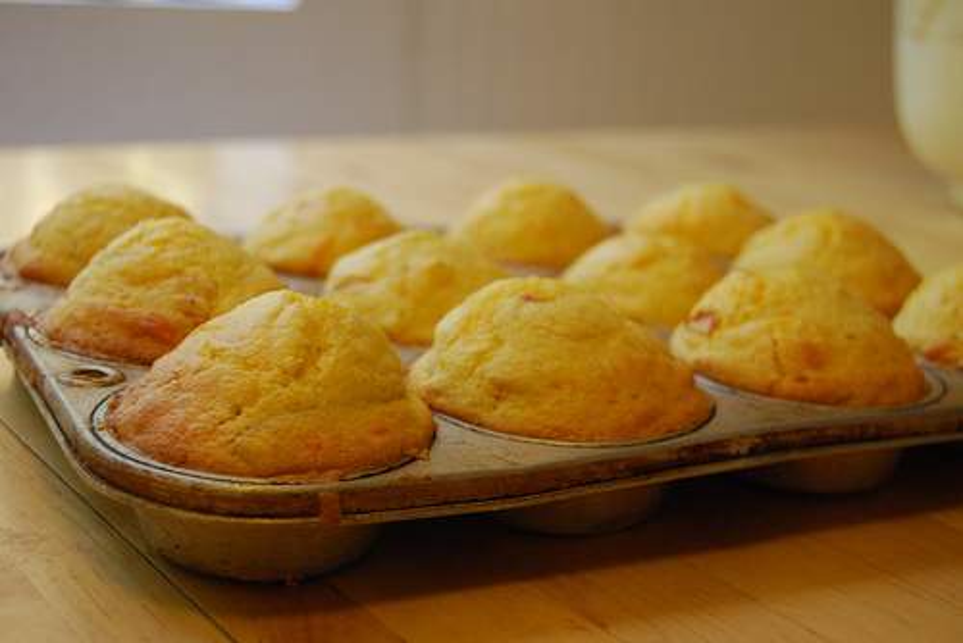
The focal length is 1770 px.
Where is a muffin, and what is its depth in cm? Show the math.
Pixel: (278, 395)
Edges: (112, 403), (413, 395)
Span in pixels = sqrt((413 - 112)**2 + (403 - 395)**2) = 301 px
True span ~ 6.6 cm
Distance = focal length * true span / span in pixels = 1770 * 6.6 / 301 = 38.8 cm
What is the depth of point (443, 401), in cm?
42.2
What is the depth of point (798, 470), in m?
0.44
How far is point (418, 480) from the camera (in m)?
0.38
